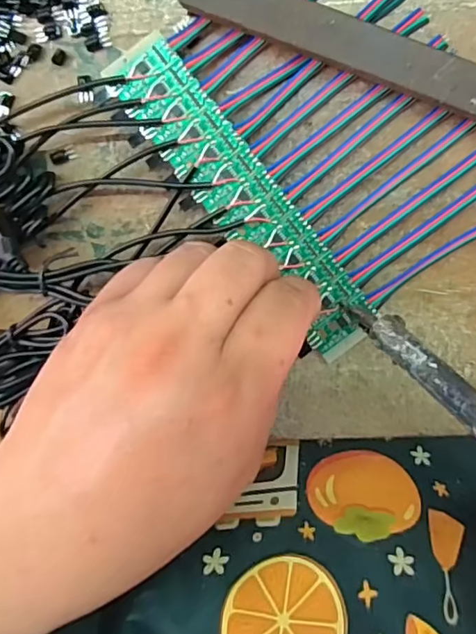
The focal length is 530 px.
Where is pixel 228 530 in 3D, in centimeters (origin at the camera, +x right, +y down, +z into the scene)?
(-0.2, 8.6, 24.7)

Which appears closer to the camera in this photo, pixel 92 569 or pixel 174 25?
pixel 92 569

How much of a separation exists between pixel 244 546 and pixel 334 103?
0.189 m

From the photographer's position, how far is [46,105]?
0.245m

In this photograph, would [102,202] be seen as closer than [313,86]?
No

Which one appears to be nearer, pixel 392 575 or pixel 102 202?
pixel 392 575

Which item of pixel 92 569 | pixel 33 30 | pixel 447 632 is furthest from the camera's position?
pixel 33 30

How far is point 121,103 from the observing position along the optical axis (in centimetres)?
23.0

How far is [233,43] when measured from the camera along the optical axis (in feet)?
0.719

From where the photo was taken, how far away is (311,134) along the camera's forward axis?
0.738 ft

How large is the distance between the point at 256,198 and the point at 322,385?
0.308ft

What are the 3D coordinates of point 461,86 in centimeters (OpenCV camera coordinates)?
(8.9, -9.2, 19.1)

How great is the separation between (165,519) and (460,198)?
0.548ft

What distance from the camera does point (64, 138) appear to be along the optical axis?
0.810ft

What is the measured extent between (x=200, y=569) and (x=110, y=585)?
5.3 cm

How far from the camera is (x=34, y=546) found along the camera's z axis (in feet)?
0.594

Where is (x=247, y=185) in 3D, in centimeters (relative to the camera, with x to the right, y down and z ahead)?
(0.4, -6.0, 23.2)

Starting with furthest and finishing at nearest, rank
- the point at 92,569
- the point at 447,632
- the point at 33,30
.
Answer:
1. the point at 33,30
2. the point at 447,632
3. the point at 92,569

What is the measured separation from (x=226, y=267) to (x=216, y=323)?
0.021 meters

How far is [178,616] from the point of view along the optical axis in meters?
0.226

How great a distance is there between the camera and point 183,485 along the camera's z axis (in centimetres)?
17.1

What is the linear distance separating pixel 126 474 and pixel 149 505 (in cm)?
1.1

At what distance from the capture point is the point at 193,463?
17.0 cm
